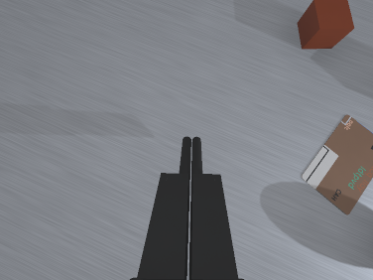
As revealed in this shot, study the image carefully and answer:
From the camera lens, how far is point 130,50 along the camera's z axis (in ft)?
0.735

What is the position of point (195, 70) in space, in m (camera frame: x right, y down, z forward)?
(0.011, -0.077, 0.219)

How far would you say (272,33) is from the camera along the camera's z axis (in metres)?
0.222

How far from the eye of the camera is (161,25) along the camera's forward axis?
0.227 m

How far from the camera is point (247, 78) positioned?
21.5cm

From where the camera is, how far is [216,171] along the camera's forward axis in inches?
8.01

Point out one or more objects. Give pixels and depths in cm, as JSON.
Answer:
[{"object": "block", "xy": [324, 23], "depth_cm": 18.4}, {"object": "card", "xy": [346, 164], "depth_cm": 19.9}]

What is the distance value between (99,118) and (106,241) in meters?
0.115

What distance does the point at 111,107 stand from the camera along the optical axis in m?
0.216

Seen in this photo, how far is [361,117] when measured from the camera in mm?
205

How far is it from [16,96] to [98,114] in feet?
0.292

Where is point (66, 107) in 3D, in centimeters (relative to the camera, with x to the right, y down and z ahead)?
(-12.4, -3.5, 21.7)

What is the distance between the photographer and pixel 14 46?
22.9 cm
